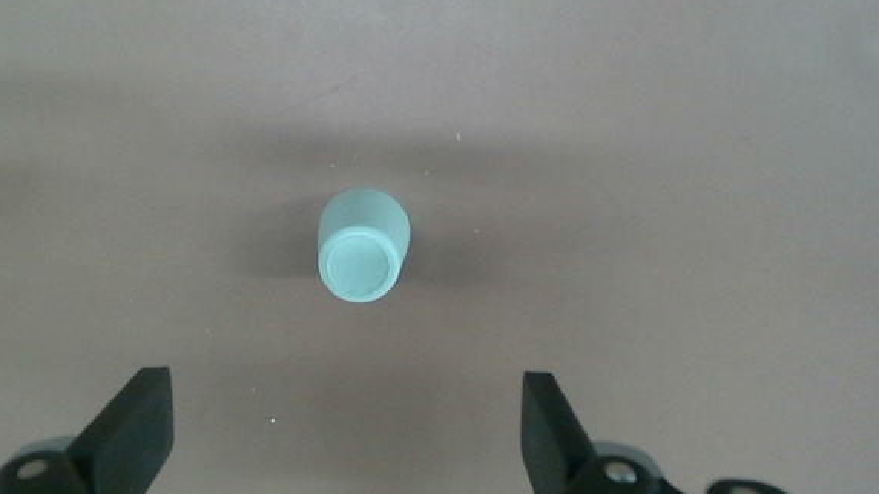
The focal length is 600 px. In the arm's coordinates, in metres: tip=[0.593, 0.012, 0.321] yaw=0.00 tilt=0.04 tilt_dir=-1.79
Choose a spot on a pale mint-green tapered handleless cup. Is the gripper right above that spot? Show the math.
Pale mint-green tapered handleless cup: pixel (365, 232)
Spot straight below the gripper: (378, 182)
Gap right in the picture ~ -0.006 m
Gap up in the picture ~ -0.020 m
Picture right, in the arm's axes = (cos(yaw), sin(yaw)) = (cos(0.00), sin(0.00)) = (1.000, 0.000)
Picture up, in the arm's axes = (-sin(yaw), cos(yaw)) = (0.000, 1.000)
Move = gap right * picture right + gap up * picture up = -0.006 * (1.000, 0.000) + (-0.020) * (0.000, 1.000) = (-0.006, -0.020) m
New position = tip + move = (0.593, 0.012) + (-0.006, -0.020) = (0.587, -0.008) m
Distance to move = sqrt((-0.006)**2 + (-0.020)**2) = 0.021 m
Lined up (within 0.02 m)? 0.021 >= 0.02, so no
